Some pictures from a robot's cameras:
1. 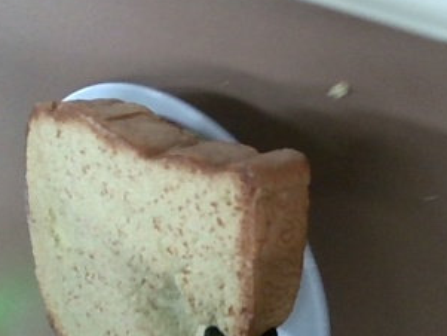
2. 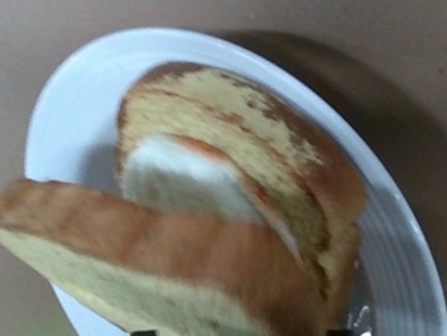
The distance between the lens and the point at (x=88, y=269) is 17 centimetres.
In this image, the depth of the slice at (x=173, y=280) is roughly 15 centimetres.
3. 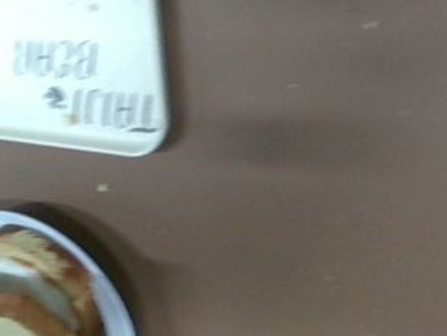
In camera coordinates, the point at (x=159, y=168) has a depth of 46 centimetres.
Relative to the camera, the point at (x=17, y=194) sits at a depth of 55 centimetres.
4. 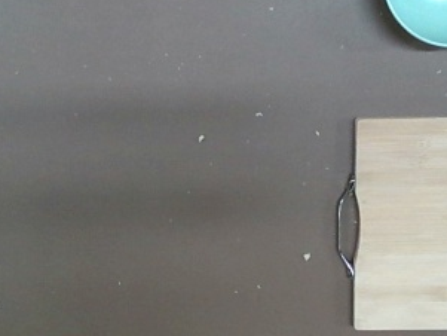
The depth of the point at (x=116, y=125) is 62 centimetres.
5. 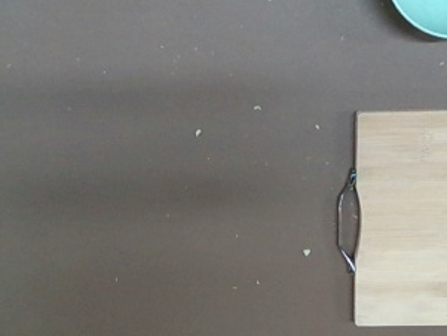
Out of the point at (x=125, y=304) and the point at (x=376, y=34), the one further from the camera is the point at (x=125, y=304).
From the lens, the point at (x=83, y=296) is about 66 centimetres away.
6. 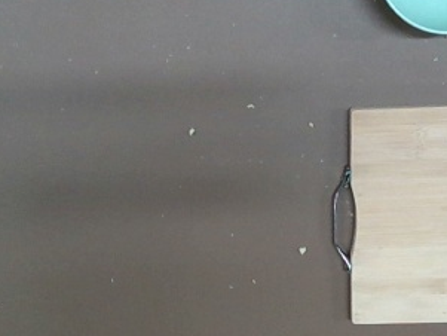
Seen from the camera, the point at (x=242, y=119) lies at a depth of 59 centimetres.
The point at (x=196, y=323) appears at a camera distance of 65 centimetres.
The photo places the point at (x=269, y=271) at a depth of 63 centimetres.
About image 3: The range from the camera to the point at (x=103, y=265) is 53 centimetres.
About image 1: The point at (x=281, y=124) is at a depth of 28 centimetres.
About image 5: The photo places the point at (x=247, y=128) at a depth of 59 centimetres.
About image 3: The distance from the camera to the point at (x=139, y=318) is 54 centimetres.
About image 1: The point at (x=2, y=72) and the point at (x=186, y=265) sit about 31 centimetres from each other.
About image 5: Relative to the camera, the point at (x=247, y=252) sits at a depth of 63 centimetres.
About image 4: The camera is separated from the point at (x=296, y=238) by 62 centimetres.
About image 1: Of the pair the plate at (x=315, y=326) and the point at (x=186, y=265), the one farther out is the plate at (x=315, y=326).
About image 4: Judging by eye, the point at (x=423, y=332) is 63 centimetres from the camera.
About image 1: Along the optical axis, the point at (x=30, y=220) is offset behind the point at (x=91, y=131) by 5 centimetres.
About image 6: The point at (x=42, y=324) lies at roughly 68 centimetres from the camera.
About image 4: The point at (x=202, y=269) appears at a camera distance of 65 centimetres.
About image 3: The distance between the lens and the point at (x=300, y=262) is 44 centimetres.
